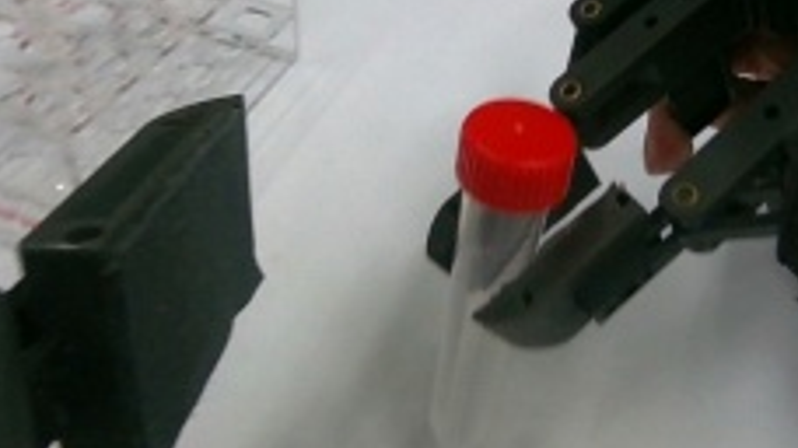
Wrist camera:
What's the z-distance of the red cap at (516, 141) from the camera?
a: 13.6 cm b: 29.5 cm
a
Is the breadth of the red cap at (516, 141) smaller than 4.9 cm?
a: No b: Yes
b
